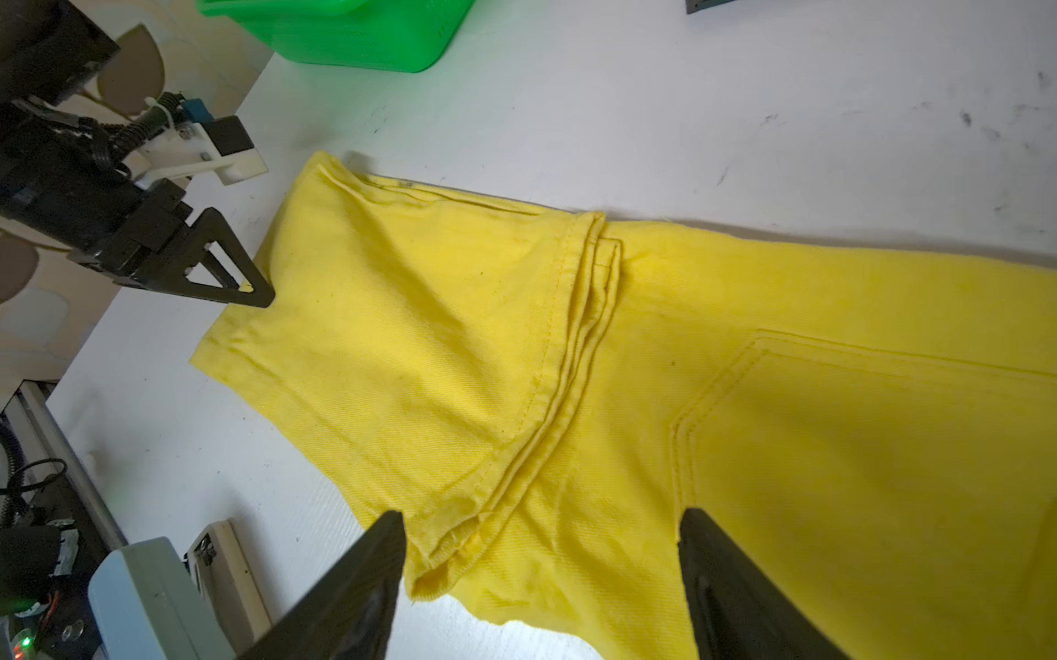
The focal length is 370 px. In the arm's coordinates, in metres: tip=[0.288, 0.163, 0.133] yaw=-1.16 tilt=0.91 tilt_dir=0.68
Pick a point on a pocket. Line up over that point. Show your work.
Pocket: at (871, 466)
Going straight down, the gripper lands at: (603, 509)
Gap right in the image: about 0.116 m
Gap up in the image: about 0.016 m
Image right, in the arm's axes = (cos(yaw), sin(yaw)) = (cos(-1.16), sin(-1.16)) = (0.399, -0.917)
Image up, in the arm's axes = (-sin(yaw), cos(yaw)) = (0.917, 0.399)
Move = gap right * image right + gap up * image up = 0.116 * (0.399, -0.917) + 0.016 * (0.917, 0.399) = (0.061, -0.100) m
New position = tip + move = (0.288, 0.163) + (0.061, -0.100) = (0.349, 0.063) m
Length of the move = sqrt(0.061^2 + (-0.100)^2) = 0.117 m
Lined up already (within 0.02 m)? 0.117 >= 0.02, so no
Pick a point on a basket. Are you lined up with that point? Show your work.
Basket: at (394, 35)
Going straight down, the gripper lands at: (603, 509)
Gap right in the image: about -0.166 m
Gap up in the image: about 0.380 m
Image right, in the arm's axes = (cos(yaw), sin(yaw)) = (cos(-1.16), sin(-1.16)) = (0.399, -0.917)
Image up, in the arm's axes = (-sin(yaw), cos(yaw)) = (0.917, 0.399)
Move = gap right * image right + gap up * image up = -0.166 * (0.399, -0.917) + 0.380 * (0.917, 0.399) = (0.282, 0.304) m
New position = tip + move = (0.288, 0.163) + (0.282, 0.304) = (0.570, 0.467) m
Length of the move = sqrt(0.282^2 + 0.304^2) = 0.415 m
Lined up (within 0.02 m)? 0.415 >= 0.02, so no
